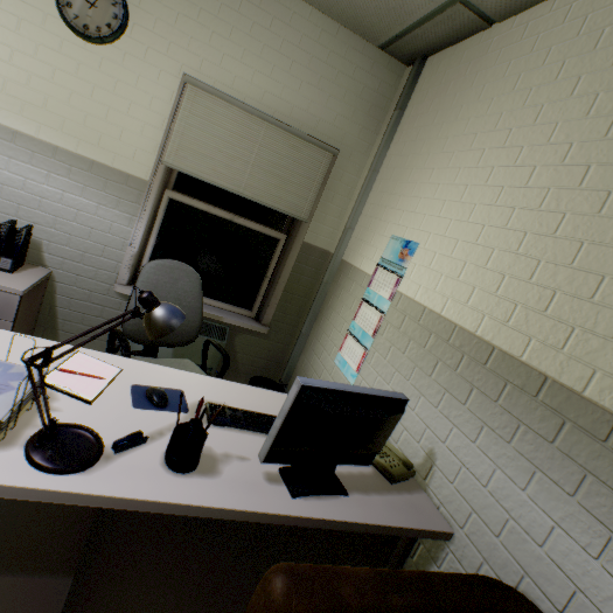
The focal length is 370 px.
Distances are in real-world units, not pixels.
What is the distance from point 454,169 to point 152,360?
2.21 metres

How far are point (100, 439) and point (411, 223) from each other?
2052 millimetres

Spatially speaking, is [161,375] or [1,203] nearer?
[161,375]

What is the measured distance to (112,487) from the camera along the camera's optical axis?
1.09 m

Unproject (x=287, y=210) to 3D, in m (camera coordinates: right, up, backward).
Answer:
(-0.17, 0.83, -3.16)

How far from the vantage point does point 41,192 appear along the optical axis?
8.67 feet

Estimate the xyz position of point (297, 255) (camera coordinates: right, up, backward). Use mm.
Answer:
(-91, 474, -3361)

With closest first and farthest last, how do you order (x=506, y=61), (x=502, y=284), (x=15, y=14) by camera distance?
(x=502, y=284)
(x=506, y=61)
(x=15, y=14)

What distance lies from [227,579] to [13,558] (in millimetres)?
703

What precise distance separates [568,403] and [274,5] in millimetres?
3133

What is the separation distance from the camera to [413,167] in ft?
8.46

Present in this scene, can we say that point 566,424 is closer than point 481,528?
Yes

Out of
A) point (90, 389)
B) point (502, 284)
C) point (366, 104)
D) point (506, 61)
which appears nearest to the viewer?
point (90, 389)

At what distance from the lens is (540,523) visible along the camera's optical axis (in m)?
1.31

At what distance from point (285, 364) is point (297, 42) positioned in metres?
2.75

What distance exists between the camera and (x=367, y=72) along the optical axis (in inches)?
119

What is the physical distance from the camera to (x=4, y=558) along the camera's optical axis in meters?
1.10

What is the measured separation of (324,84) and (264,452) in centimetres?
285

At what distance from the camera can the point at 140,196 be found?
9.34 feet

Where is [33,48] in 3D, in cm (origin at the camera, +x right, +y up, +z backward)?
(-184, 174, -235)

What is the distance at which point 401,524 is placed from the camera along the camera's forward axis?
1.48m

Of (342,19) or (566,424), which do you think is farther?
(342,19)

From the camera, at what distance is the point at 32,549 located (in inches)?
43.8
